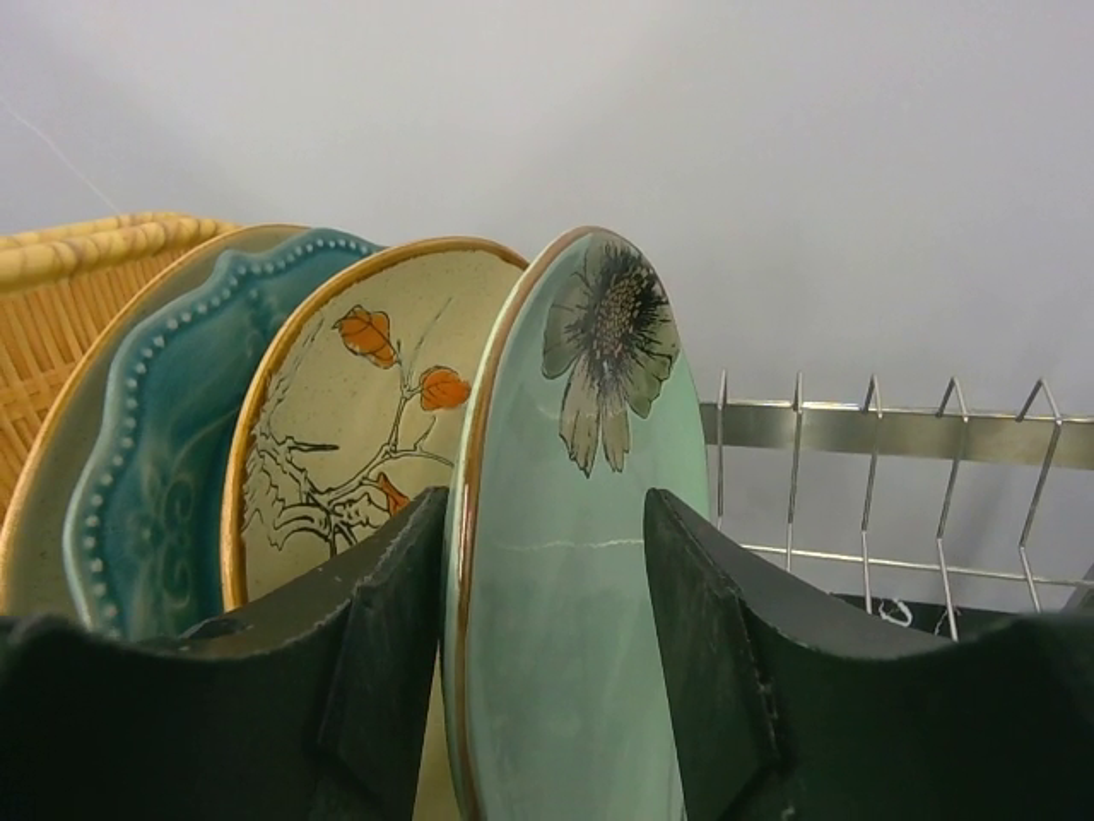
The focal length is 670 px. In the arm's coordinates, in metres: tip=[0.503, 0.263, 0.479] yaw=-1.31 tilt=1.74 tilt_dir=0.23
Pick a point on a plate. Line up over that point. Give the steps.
Plate: at (583, 406)
Going straight down, the gripper lands at: (545, 505)
Offset right in the picture ≈ 0.009 m
Offset up in the picture ≈ 0.034 m
Picture right, in the arm's axes = (cos(yaw), sin(yaw)) = (cos(-1.31), sin(-1.31)) = (0.258, -0.966)
Picture up, in the arm's axes = (-sin(yaw), cos(yaw)) = (0.966, 0.258)
Move = offset right × picture right + offset up × picture up = 0.009 × (0.258, -0.966) + 0.034 × (0.966, 0.258) = (0.035, 0.000) m
Goal = tip + move = (0.503, 0.263) + (0.035, 0.000) = (0.538, 0.263) m
Length of the move = √(0.035² + 0.000²) = 0.035 m
Already lined up (within 0.02 m)? 0.035 ≥ 0.02, so no
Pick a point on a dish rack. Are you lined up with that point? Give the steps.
Dish rack: at (954, 435)
Going straight down, the gripper lands at: (545, 505)
Offset right in the picture ≈ 0.152 m
Offset up in the picture ≈ 0.107 m
Picture right, in the arm's axes = (cos(yaw), sin(yaw)) = (cos(-1.31), sin(-1.31)) = (0.258, -0.966)
Picture up, in the arm's axes = (-sin(yaw), cos(yaw)) = (0.966, 0.258)
Move = offset right × picture right + offset up × picture up = 0.152 × (0.258, -0.966) + 0.107 × (0.966, 0.258) = (0.143, -0.119) m
Goal = tip + move = (0.503, 0.263) + (0.143, -0.119) = (0.646, 0.144) m
Length of the move = √(0.143² + (-0.119)²) = 0.186 m
Lined up (within 0.02 m)? 0.186 ≥ 0.02, so no
